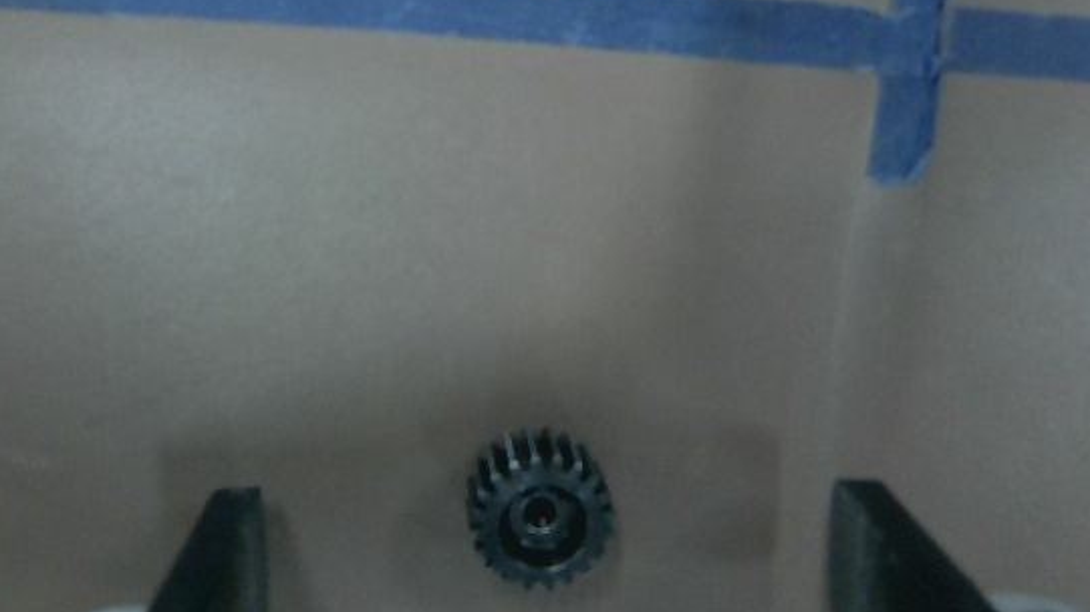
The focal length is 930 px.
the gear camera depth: 5.6 inches
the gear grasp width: 0.9 inches
